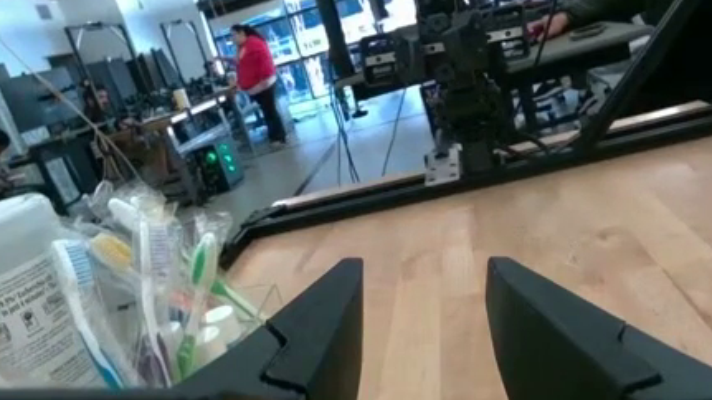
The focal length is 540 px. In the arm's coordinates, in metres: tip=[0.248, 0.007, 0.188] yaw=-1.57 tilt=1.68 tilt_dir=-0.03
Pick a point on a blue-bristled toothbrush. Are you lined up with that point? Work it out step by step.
Blue-bristled toothbrush: at (73, 265)
Going straight down, the gripper lands: below the picture
Gap right in the picture ≈ -0.197 m
Gap up in the picture ≈ 0.182 m
Picture right, in the arm's axes = (cos(yaw), sin(yaw)) = (cos(-1.57), sin(-1.57)) = (0.001, -1.000)
Picture up, in the arm's axes = (-sin(yaw), cos(yaw)) = (1.000, 0.001)
Move = gap right · picture right + gap up · picture up = -0.197 · (0.001, -1.000) + 0.182 · (1.000, 0.001) = (0.182, 0.197) m
Target = tip + move = (0.248, 0.007) + (0.182, 0.197) = (0.430, 0.204) m
Distance to move = √(0.182² + 0.197²) = 0.268 m
Lined up (within 0.02 m)? 0.268 ≥ 0.02, so no
